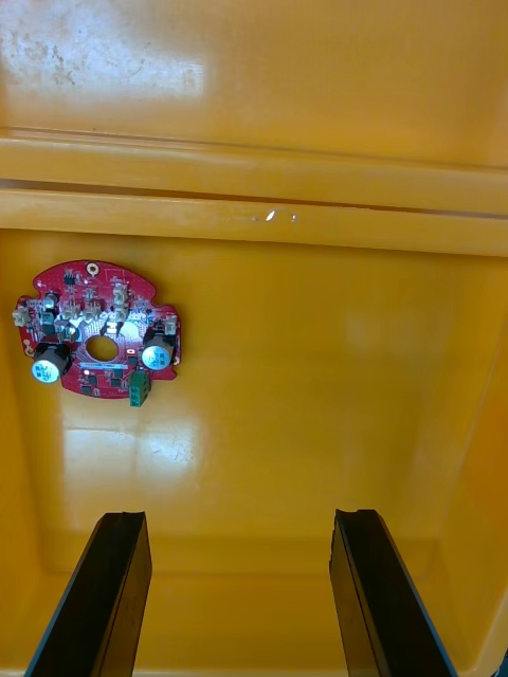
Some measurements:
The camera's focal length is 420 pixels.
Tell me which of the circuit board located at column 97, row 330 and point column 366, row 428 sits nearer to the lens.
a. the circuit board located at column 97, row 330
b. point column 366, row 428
a
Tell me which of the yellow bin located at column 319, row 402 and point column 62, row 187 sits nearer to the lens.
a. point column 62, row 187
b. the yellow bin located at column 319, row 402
a
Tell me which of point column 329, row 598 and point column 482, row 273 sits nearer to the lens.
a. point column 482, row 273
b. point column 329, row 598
a
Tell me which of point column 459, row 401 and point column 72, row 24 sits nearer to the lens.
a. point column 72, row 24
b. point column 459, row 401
a
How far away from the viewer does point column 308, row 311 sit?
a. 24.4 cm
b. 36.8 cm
a
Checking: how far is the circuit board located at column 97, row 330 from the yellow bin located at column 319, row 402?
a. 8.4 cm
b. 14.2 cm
b
